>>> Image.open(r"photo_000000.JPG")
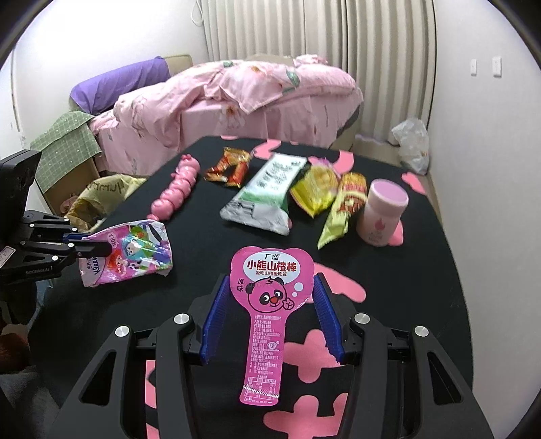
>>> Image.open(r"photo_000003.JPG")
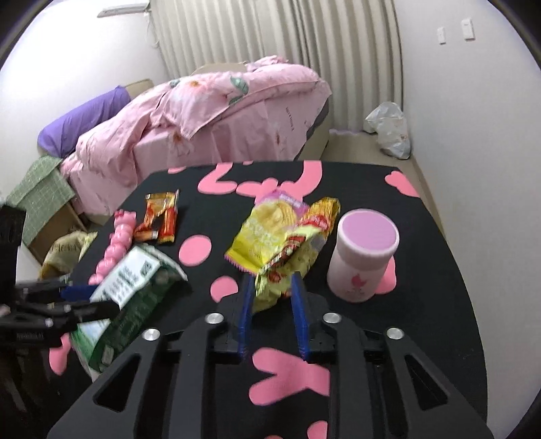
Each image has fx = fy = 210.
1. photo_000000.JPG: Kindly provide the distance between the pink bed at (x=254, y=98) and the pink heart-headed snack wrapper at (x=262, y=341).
~50.0 centimeters
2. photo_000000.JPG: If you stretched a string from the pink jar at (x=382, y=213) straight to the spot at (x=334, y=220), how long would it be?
~5.7 centimeters
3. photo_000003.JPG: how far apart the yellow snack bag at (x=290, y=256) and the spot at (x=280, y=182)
~17.7 centimeters
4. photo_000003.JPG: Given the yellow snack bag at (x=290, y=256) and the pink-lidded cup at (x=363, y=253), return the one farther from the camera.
the yellow snack bag
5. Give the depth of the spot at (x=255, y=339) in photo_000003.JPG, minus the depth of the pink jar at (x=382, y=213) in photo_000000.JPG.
-5.7 centimeters
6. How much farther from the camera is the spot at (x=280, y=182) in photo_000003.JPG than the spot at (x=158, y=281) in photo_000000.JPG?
12.3 centimeters
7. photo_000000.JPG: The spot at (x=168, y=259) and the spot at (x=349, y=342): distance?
~18.7 centimeters
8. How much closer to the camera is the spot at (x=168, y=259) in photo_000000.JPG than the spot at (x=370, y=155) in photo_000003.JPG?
123.6 centimeters
